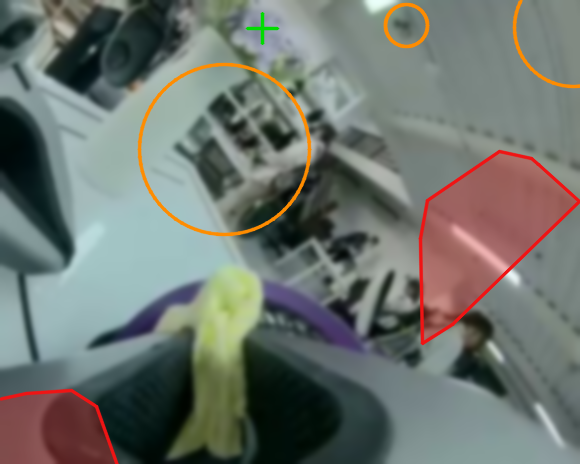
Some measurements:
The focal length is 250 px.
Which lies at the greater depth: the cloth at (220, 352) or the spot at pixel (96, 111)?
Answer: The spot at pixel (96, 111)
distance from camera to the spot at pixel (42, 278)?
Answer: 147 mm
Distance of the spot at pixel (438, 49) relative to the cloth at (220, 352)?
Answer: 3015 mm
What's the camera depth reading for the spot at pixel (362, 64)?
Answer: 3263 mm
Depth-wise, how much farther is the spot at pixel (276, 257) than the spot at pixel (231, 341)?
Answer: 4173 mm
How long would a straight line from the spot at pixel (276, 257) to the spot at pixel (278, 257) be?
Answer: 47 mm
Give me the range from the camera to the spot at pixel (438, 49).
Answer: 2036 mm
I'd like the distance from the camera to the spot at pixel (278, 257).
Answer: 4306 mm
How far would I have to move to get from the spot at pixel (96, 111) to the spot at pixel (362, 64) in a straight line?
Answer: 3900 mm
